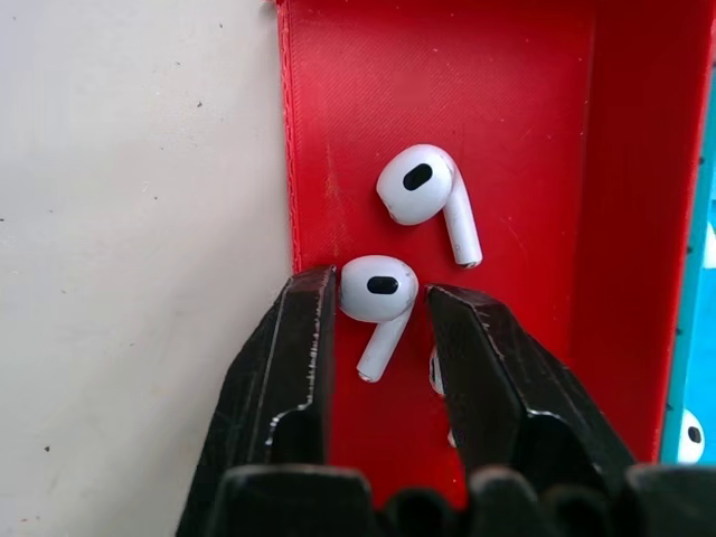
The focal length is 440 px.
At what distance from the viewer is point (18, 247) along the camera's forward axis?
0.095 metres

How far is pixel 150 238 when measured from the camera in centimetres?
9.8

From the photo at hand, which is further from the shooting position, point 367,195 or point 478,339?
point 367,195

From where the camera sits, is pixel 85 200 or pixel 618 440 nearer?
pixel 618 440

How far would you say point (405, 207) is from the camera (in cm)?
9.9

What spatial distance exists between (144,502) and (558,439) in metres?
0.100

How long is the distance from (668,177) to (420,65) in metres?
0.057

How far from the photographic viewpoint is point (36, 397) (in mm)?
101

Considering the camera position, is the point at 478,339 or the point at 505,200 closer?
the point at 478,339

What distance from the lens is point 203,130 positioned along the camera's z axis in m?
0.096

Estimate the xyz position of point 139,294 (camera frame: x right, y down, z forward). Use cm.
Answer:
(-4.9, 0.6, 10.0)

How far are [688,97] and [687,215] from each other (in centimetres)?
2.2

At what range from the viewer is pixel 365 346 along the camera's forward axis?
0.110 m

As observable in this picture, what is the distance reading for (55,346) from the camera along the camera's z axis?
0.327ft

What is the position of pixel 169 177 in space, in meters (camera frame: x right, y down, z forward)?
(-0.040, -0.020, 0.096)

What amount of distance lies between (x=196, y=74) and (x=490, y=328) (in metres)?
0.079

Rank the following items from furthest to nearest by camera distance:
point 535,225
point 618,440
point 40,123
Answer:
point 535,225, point 40,123, point 618,440

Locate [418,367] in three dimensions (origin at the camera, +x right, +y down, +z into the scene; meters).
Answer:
(0.017, 0.026, 0.112)

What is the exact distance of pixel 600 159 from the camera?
10.7 centimetres

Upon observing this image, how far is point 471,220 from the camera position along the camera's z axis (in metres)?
0.106

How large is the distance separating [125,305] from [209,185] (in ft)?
0.111

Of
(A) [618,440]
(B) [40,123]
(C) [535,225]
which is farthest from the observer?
(C) [535,225]

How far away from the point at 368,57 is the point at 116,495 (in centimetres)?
12.0
